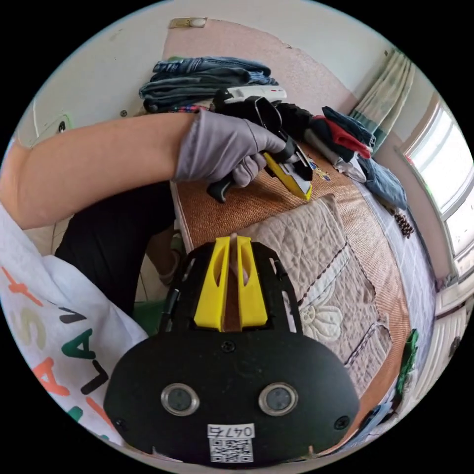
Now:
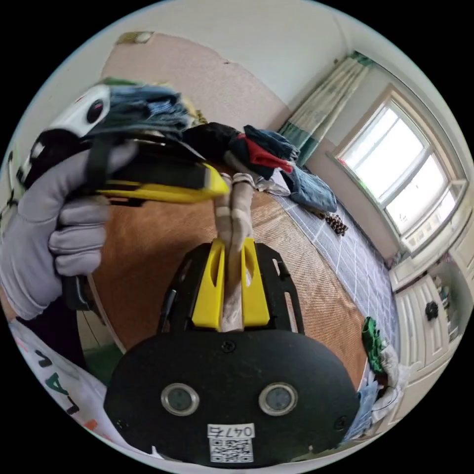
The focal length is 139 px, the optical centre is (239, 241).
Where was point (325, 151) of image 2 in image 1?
[393, 145]
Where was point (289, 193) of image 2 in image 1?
[365, 180]
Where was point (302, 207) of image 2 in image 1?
[375, 198]
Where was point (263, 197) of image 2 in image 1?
[343, 178]
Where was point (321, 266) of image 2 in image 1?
[390, 260]
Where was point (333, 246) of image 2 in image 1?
[399, 245]
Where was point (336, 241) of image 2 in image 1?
[402, 242]
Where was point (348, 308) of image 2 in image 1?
[403, 312]
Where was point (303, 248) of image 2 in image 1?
[377, 236]
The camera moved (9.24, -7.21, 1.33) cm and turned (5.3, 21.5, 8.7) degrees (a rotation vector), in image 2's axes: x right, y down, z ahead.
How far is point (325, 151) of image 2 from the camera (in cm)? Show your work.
In image 1: (393, 145)
Lens distortion: too large to triangulate
Estimated depth: about 142.3 cm
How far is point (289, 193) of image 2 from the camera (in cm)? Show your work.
In image 1: (365, 180)
Lens distortion: too large to triangulate
Estimated depth: about 69.0 cm
